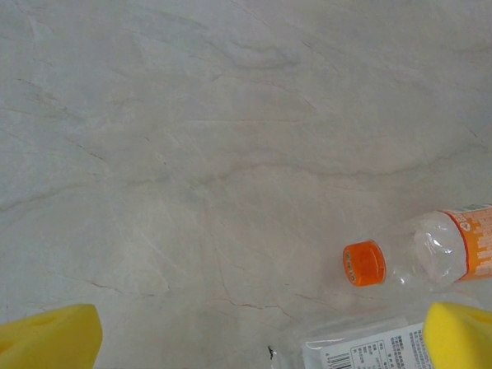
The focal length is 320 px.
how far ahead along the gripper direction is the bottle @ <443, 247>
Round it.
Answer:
~4 inches
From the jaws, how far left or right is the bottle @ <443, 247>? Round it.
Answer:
right: 5 inches
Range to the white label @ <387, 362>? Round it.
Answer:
~7 inches
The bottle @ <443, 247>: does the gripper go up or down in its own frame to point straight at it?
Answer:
down
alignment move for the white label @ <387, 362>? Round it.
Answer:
right: 3 inches; down: 4 inches
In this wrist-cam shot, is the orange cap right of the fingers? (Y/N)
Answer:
Y
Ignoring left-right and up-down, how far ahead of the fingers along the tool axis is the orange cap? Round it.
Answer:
~4 inches
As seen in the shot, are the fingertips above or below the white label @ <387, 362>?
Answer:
above
